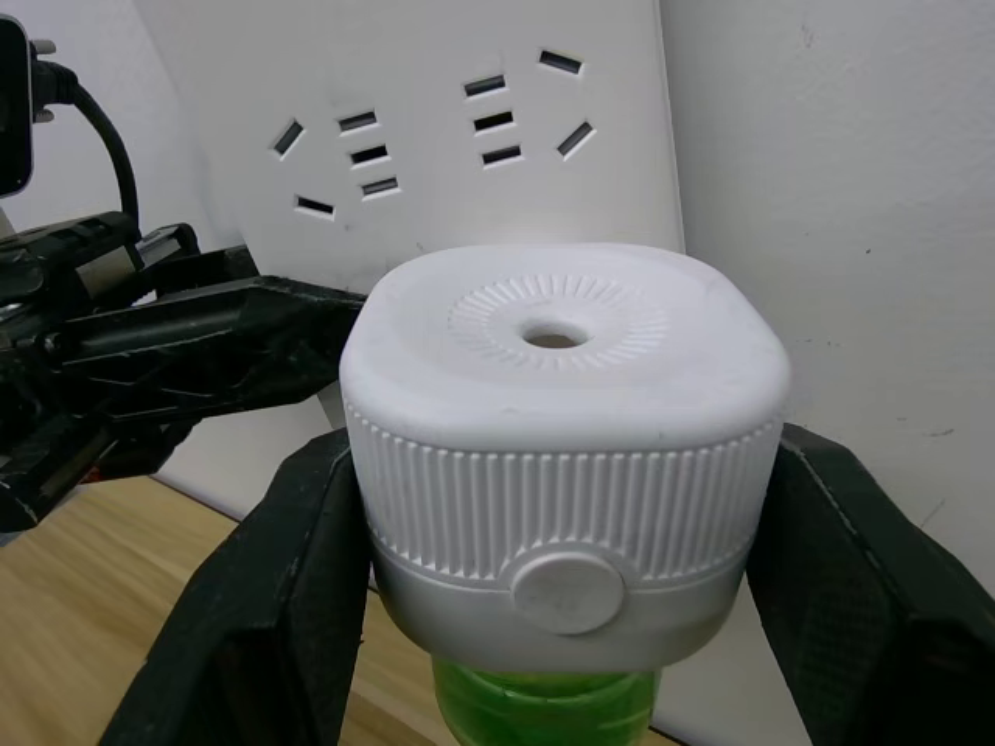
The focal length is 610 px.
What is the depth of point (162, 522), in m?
0.47
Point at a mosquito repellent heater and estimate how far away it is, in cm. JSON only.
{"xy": [558, 453], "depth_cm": 6.2}
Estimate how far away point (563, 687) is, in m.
0.09
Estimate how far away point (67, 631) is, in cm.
40.1
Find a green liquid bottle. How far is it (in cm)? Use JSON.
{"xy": [537, 707], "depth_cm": 8.8}
